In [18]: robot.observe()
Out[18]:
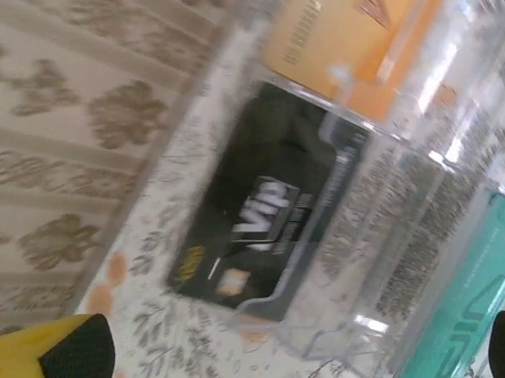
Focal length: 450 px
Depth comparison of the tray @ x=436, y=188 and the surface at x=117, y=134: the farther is the surface at x=117, y=134.
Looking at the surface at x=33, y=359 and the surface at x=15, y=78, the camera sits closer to the surface at x=33, y=359.
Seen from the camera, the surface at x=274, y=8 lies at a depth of 33 cm.
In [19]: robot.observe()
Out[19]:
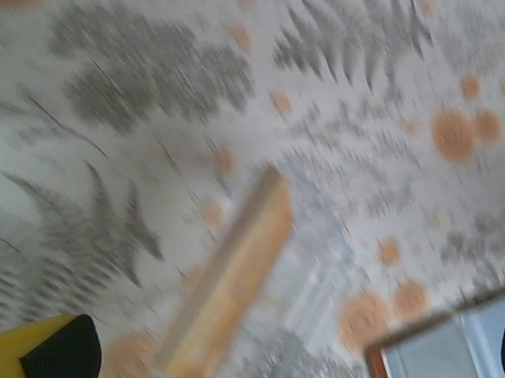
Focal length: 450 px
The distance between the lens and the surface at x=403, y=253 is 32 cm.
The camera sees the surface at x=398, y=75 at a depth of 35 cm.
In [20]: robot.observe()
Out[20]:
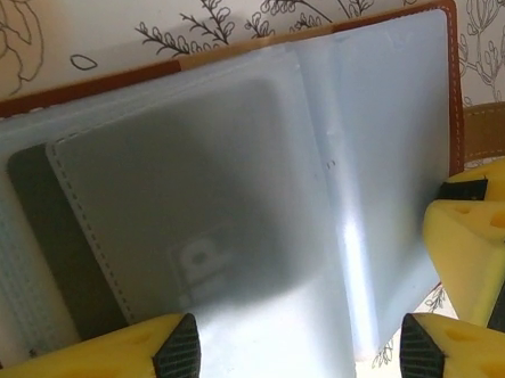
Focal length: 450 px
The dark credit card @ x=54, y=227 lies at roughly 8 cm from the camera.
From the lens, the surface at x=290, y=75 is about 10 cm away.
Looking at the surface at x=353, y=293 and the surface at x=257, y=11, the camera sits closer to the surface at x=257, y=11.
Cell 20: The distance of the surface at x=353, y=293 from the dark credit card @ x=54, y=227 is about 8 cm.
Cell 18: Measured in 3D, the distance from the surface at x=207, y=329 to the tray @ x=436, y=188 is 19 cm.
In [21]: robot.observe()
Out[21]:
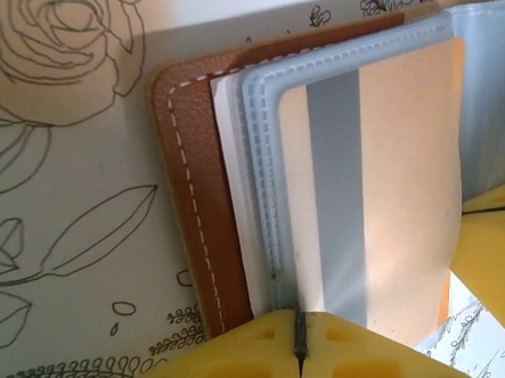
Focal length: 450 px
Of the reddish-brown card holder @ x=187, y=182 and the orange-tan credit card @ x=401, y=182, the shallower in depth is the reddish-brown card holder.
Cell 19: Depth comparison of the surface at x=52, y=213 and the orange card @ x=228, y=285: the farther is the surface at x=52, y=213.
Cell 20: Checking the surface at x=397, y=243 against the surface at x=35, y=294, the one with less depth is the surface at x=35, y=294.
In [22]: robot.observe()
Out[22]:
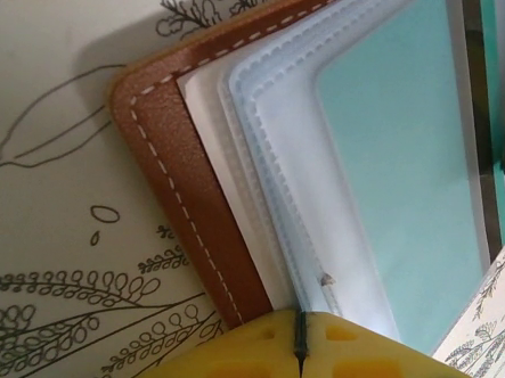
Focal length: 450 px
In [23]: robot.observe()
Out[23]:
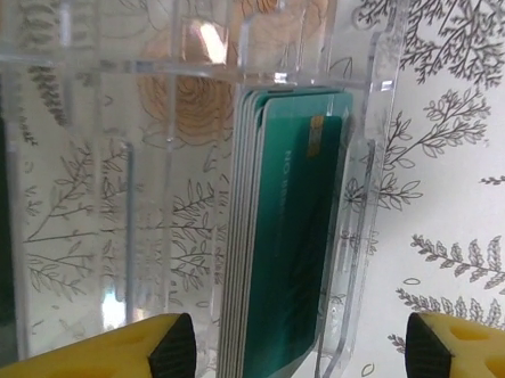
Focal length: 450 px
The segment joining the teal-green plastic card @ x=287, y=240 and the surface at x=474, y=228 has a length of 6 cm.
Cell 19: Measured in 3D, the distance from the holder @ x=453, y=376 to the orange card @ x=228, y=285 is 21 cm.
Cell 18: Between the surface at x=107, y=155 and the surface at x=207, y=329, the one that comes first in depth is the surface at x=207, y=329.
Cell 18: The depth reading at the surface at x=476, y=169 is 22 cm.
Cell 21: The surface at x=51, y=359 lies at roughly 7 cm from the camera.
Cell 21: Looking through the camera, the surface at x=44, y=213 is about 7 cm away.
